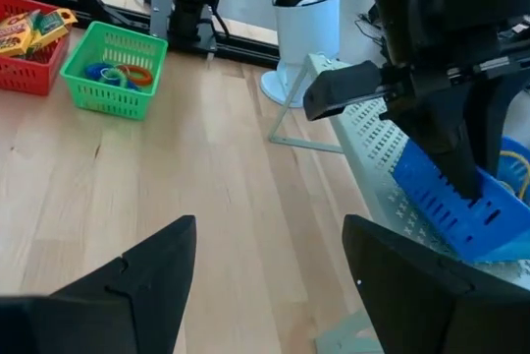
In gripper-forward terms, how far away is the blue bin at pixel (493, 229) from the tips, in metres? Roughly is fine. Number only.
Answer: 0.08
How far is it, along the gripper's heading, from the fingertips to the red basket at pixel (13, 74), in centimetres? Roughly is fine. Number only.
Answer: 32
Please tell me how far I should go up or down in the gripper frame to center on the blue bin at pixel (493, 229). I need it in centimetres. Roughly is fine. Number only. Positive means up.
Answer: -5
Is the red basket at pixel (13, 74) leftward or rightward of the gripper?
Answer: left
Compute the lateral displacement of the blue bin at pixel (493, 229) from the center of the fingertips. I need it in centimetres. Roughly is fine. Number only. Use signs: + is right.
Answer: 15
